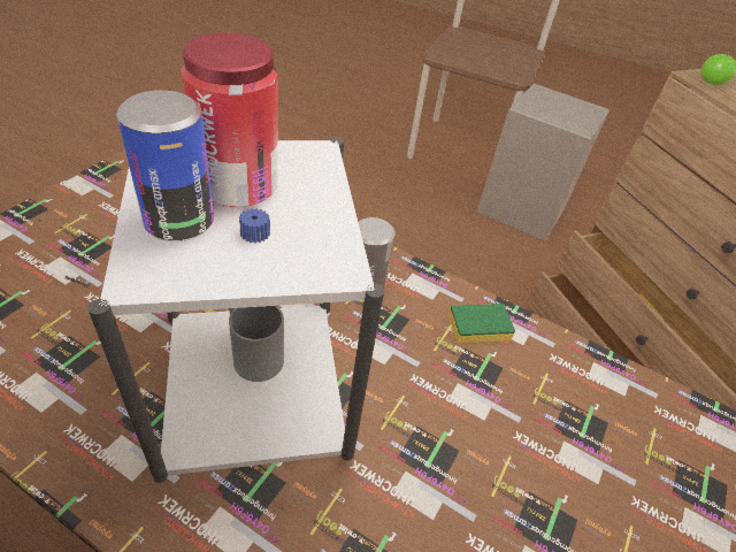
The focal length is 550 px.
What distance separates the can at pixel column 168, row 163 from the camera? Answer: About 45.0 cm.
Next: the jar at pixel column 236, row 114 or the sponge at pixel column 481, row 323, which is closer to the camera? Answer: The jar.
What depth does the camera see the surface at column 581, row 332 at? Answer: About 165.1 cm.
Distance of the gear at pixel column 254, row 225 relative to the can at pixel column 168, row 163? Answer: About 9.6 cm.
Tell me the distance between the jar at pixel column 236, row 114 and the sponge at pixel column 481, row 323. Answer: About 53.9 cm.
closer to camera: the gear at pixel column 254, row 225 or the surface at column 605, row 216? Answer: The gear at pixel column 254, row 225.
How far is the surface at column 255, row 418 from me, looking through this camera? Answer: About 72.8 cm.
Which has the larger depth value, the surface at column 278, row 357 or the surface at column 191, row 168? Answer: The surface at column 278, row 357.
